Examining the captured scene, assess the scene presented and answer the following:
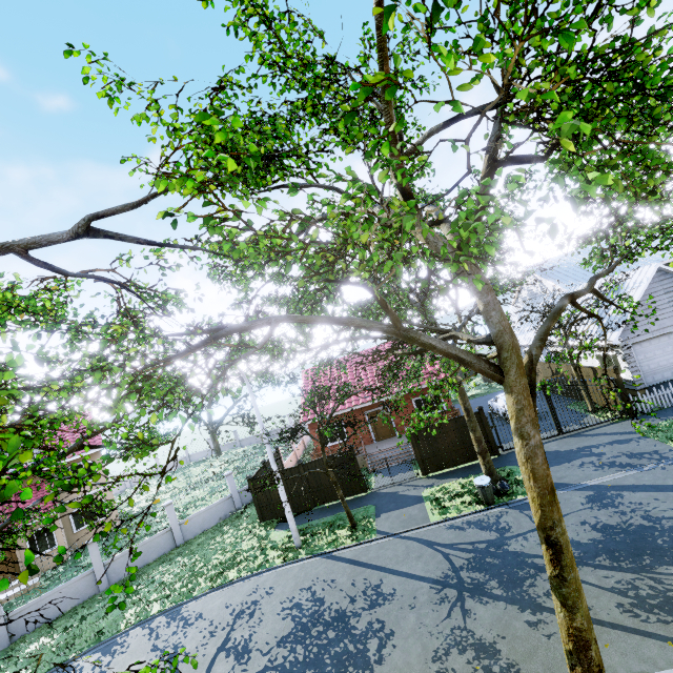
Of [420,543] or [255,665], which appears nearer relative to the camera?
[255,665]

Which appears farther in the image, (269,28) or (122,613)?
(122,613)

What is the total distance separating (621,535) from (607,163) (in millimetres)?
10512

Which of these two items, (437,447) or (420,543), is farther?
(437,447)

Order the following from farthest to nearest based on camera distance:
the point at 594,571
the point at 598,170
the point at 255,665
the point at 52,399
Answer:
the point at 255,665 → the point at 594,571 → the point at 52,399 → the point at 598,170

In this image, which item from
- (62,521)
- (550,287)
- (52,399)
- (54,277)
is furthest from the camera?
(550,287)

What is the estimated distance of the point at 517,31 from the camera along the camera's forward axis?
396 centimetres

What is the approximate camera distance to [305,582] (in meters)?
12.4

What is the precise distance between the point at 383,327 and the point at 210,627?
12604mm

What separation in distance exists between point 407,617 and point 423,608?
20.5 inches

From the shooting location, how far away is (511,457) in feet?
54.2

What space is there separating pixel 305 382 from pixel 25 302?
21287 mm

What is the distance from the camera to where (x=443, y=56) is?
2.10m

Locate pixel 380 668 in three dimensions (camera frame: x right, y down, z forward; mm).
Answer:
(1067, 8111, 8227)

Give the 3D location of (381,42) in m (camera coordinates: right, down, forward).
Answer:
(0.74, -4.85, 5.55)

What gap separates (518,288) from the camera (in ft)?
104

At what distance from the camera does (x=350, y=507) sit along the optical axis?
55.5 feet

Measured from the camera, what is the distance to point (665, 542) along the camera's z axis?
9117 millimetres

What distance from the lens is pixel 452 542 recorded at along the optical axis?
39.3 feet

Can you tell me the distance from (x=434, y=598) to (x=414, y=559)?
1.95 m

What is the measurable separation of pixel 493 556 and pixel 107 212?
13.6 m

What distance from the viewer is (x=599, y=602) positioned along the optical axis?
26.5 feet

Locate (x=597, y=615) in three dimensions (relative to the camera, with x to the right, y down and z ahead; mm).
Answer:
(6037, 6450, 7773)
